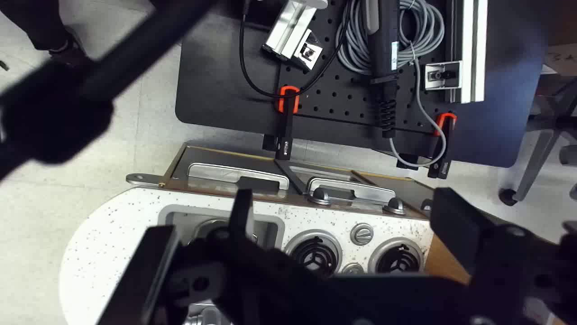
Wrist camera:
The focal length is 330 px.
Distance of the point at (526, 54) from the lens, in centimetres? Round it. It's about 65 centimetres away.
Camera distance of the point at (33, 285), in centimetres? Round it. It's about 118 centimetres away.
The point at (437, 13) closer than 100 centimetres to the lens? Yes
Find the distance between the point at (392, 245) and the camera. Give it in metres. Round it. Approximately 0.75 metres.
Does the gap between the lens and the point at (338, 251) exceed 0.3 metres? Yes
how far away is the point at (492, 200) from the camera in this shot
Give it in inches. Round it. It's roughly 61 inches from the lens.
